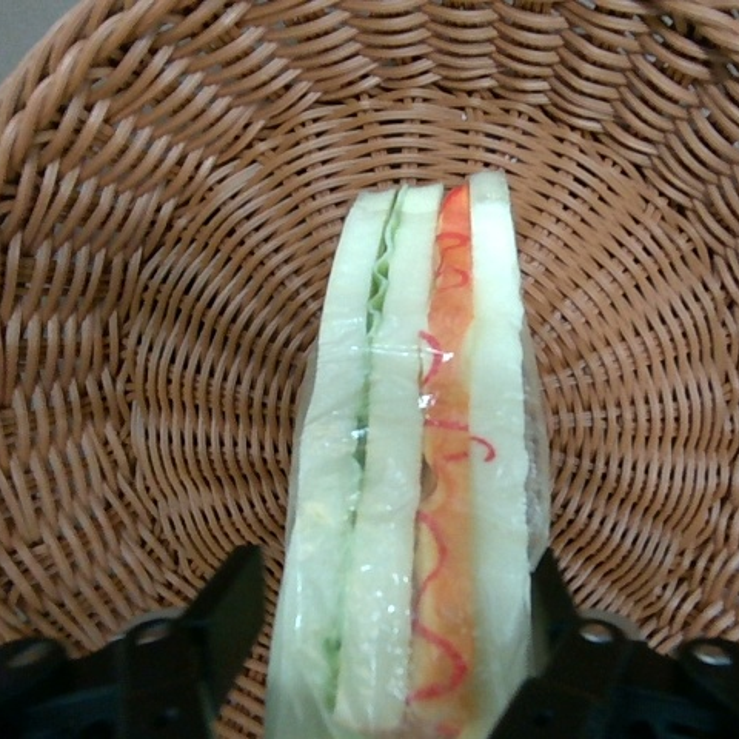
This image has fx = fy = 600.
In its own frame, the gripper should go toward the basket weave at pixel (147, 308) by 9.0 centimeters left and 6.8 centimeters up.
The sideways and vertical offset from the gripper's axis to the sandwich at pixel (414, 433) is 0.6 centimeters right and 4.7 centimeters up.
